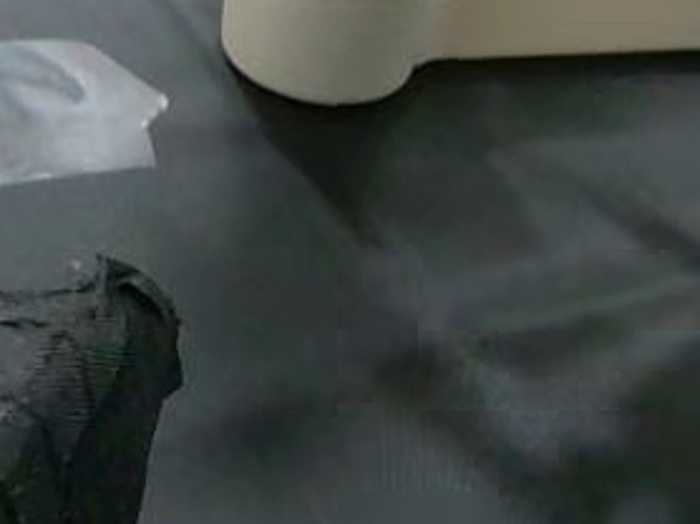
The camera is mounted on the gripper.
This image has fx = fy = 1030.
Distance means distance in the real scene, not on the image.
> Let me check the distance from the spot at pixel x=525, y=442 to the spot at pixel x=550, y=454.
0.5 cm
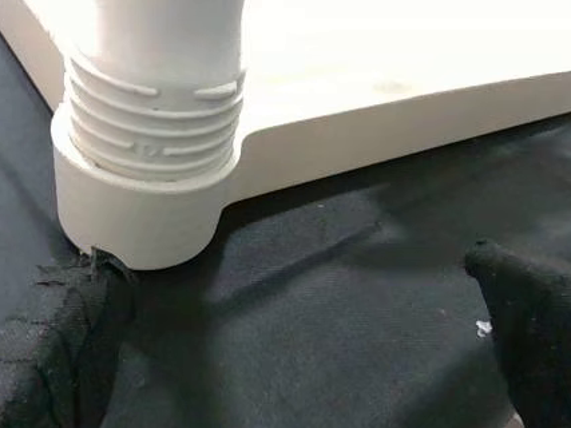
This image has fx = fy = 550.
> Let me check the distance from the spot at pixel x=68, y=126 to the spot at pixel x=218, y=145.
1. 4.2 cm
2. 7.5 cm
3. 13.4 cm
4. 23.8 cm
1. 4.2 cm
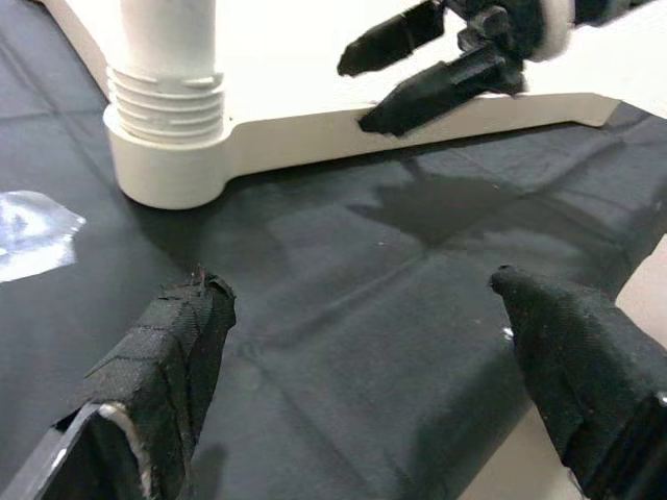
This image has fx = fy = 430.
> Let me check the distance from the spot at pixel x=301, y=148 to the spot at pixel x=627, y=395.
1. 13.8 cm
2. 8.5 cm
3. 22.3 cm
3. 22.3 cm
